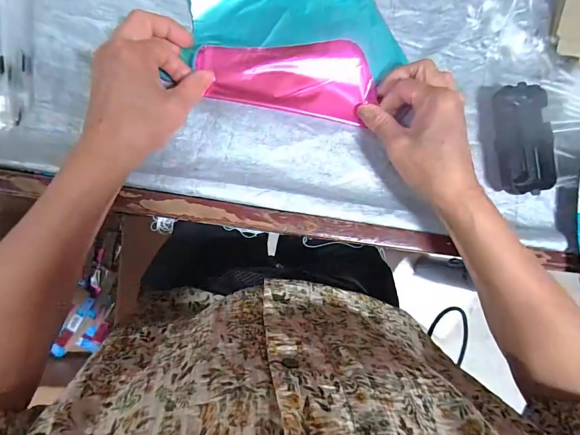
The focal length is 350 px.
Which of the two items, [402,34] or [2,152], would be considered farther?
[402,34]

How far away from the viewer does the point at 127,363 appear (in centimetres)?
25.6

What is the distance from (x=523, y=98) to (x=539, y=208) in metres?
0.12

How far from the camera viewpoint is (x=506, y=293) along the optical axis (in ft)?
1.04

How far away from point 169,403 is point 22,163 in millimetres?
251

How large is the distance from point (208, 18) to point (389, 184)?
24.3 cm

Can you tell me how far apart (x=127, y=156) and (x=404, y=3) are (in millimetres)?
326

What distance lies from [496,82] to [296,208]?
25.8cm

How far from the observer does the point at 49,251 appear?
0.25m

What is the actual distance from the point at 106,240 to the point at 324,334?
2.708 ft

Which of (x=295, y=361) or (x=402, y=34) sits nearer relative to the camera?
(x=295, y=361)

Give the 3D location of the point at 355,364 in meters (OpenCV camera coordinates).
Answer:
(0.045, 0.103, 0.252)

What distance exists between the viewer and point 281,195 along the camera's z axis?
34.3 cm

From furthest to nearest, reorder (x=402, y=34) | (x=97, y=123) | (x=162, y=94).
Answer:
1. (x=402, y=34)
2. (x=162, y=94)
3. (x=97, y=123)

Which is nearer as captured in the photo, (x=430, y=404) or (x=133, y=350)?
(x=430, y=404)

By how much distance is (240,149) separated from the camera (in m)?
0.35

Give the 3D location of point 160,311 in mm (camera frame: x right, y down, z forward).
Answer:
(-145, 105, 386)

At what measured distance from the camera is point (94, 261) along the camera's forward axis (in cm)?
91.0

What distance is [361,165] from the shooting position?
36.8cm

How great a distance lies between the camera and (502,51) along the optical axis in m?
0.39

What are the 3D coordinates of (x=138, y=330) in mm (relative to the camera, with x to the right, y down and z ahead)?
(-135, 99, 304)

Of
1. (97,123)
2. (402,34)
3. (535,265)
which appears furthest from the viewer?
(402,34)

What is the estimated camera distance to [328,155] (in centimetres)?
36.3
